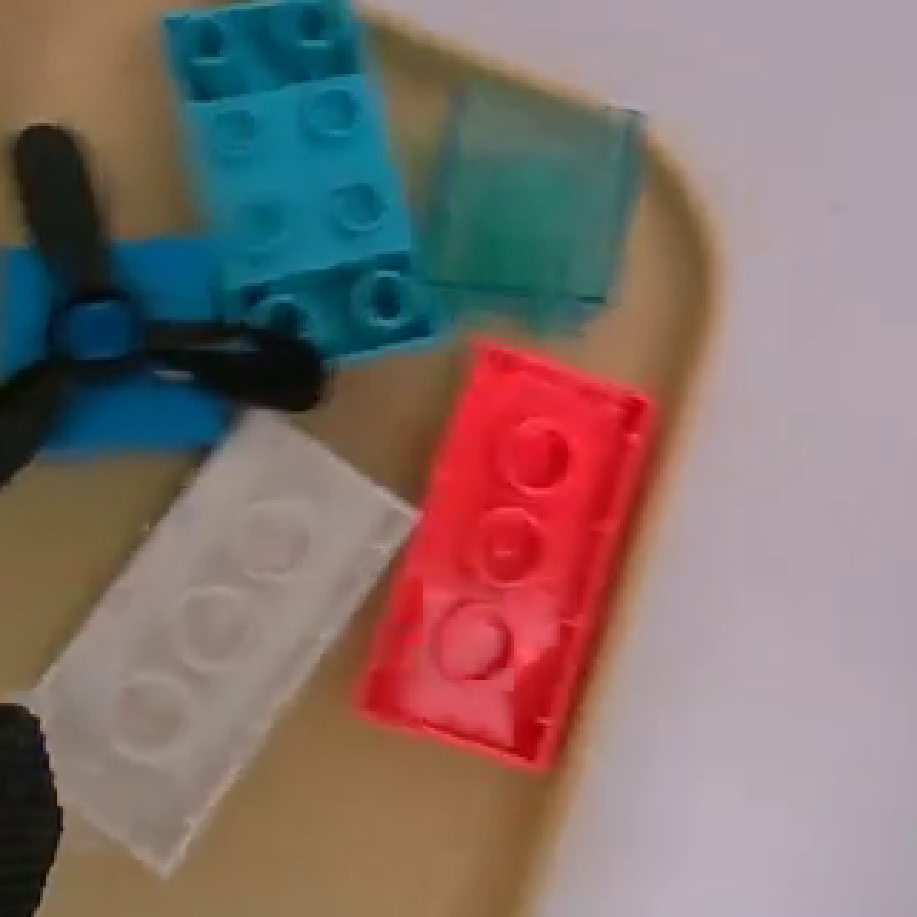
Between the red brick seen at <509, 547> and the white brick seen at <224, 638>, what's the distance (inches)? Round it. 2 inches
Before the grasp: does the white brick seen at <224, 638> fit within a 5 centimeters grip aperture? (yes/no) yes
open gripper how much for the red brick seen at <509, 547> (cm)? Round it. 3 centimeters
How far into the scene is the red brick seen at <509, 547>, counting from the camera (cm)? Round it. 19 centimeters
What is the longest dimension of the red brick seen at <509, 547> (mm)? 64 millimeters
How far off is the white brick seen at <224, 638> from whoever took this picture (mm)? 173 millimeters
